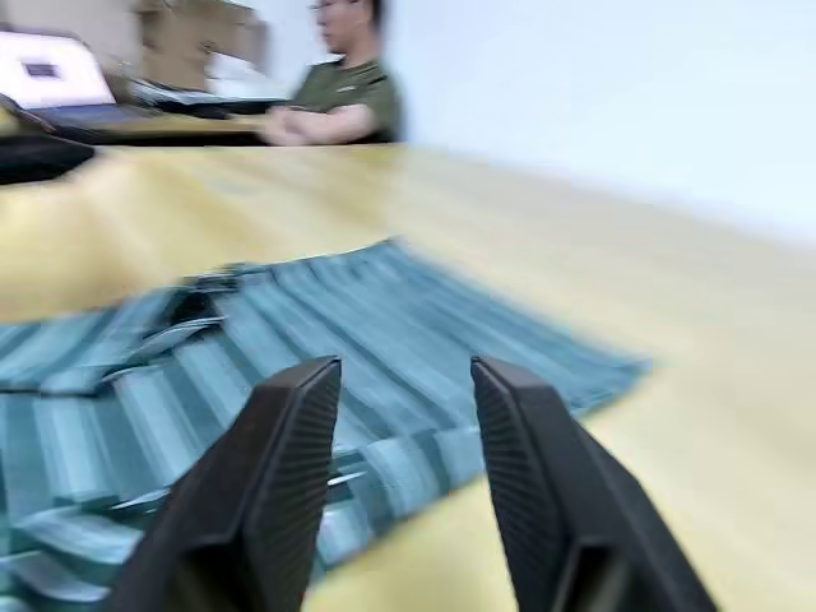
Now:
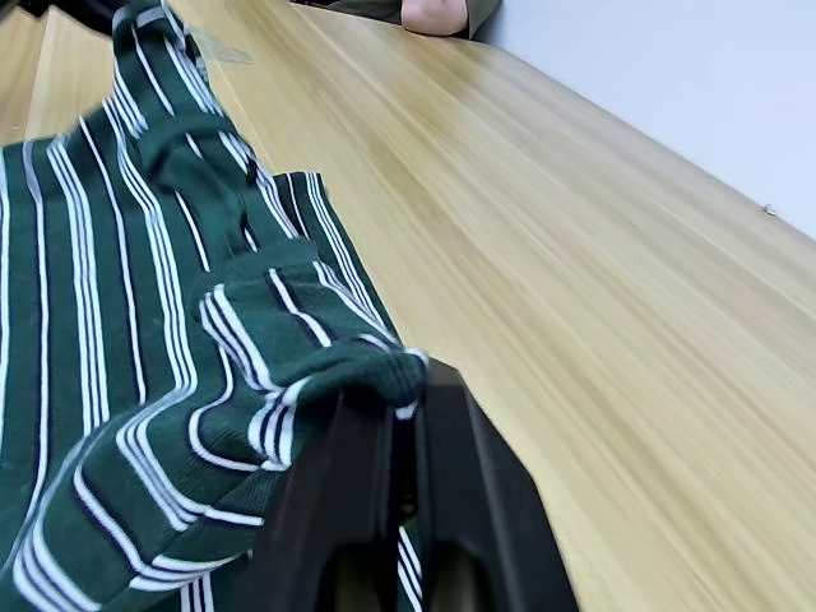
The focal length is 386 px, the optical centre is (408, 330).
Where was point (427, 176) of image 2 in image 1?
[418, 228]
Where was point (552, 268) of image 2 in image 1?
[535, 263]
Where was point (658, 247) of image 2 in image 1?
[598, 237]
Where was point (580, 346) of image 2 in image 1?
[580, 301]
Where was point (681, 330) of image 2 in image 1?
[639, 280]
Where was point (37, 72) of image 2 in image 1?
[91, 216]
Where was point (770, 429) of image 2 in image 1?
[726, 320]
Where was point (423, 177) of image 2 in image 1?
[416, 229]
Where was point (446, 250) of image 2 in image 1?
[460, 267]
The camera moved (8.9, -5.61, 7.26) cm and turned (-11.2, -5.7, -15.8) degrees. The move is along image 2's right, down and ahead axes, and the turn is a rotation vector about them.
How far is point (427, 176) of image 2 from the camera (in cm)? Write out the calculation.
Match in image 1: (418, 228)
Lens distortion: small
Corrected for the turn = (418, 228) rotated by (11.2, 5.7, 15.8) degrees = (499, 154)
Parallax in x = 499 - 427 = 72 px
Pixels from centre = 499 - 408 = 91 px
Depth = (focal length * move right - pixels from centre * move ahead) / parallax = (386 * 8.9 - 91 * 7.26) / 72 = (3435.4 - 660.66) / 72 = 2774.74 / 72 = 38.5 cm
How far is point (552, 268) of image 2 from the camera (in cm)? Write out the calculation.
Match in image 1: (535, 263)
Lens distortion: small
Corrected for the turn = (535, 263) rotated by (11.2, 5.7, 15.8) degrees = (612, 225)
Parallax in x = 612 - 552 = 60 px
Pixels from centre = 612 - 408 = 204 px
Depth = (focal length * move right - pixels from centre * move ahead) / parallax = (386 * 8.9 - 204 * 7.26) / 60 = (3435.4 - 1481.04) / 60 = 1954.36 / 60 = 32.6 cm
